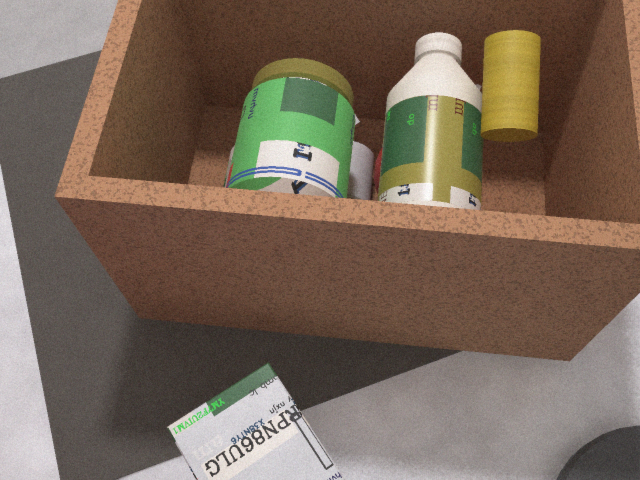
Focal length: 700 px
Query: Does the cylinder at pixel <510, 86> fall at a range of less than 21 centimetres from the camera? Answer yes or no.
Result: No
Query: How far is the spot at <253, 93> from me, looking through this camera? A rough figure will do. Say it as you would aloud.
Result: Forty-two centimetres
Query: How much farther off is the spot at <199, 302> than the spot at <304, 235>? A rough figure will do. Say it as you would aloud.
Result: Ten centimetres
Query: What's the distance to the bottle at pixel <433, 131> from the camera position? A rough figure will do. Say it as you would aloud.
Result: Forty centimetres
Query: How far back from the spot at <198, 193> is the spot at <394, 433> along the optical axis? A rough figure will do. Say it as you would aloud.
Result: Eleven centimetres
